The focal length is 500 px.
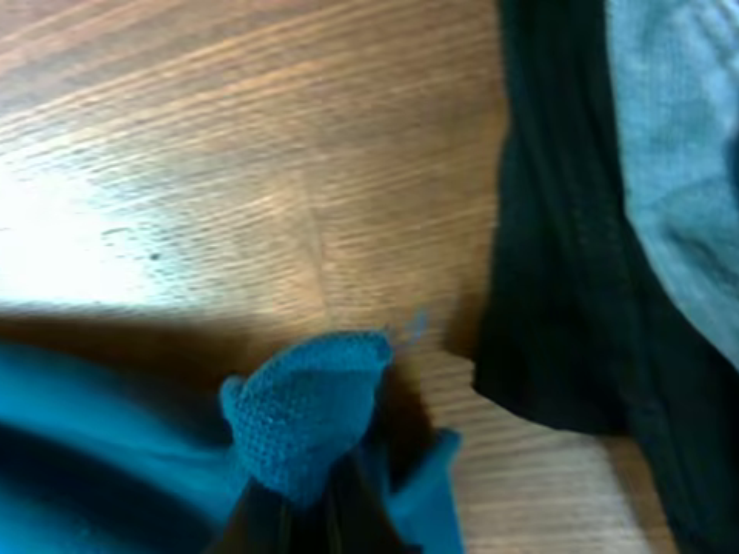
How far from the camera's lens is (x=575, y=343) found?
13.5 centimetres

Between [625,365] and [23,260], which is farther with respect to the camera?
[23,260]

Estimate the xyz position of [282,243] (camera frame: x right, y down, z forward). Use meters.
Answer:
(-0.028, -0.011, 0.158)

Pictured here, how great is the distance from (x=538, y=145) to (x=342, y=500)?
96 mm

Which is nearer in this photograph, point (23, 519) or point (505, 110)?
point (505, 110)

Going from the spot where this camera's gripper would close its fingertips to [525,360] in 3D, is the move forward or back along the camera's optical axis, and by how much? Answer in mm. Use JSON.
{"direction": "forward", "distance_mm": 46}

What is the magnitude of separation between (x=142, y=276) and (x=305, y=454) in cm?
11.3

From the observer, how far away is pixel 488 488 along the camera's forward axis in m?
0.16

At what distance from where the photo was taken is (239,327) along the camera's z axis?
0.16 meters

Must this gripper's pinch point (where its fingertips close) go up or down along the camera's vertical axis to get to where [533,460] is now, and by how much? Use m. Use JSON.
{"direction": "down", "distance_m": 0.022}

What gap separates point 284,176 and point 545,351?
9.1 cm

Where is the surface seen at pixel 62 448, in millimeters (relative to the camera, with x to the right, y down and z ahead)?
(-110, 62, 168)

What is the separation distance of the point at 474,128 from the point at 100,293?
0.14m

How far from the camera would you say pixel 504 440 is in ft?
0.52

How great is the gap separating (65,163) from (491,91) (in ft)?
0.46

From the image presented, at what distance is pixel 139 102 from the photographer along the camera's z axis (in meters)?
0.16

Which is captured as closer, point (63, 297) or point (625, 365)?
point (625, 365)

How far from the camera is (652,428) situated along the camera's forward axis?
129mm

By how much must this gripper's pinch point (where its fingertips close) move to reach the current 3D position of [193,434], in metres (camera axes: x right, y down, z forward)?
(-0.048, 0.018, 0.065)

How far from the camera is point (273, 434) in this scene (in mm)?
82

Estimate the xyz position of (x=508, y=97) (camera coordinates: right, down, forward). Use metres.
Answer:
(0.039, -0.051, 0.145)

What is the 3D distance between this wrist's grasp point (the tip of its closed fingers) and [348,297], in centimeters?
7.0

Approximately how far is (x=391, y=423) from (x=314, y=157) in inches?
3.46

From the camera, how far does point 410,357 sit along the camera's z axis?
0.16 metres

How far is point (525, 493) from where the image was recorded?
0.16 metres
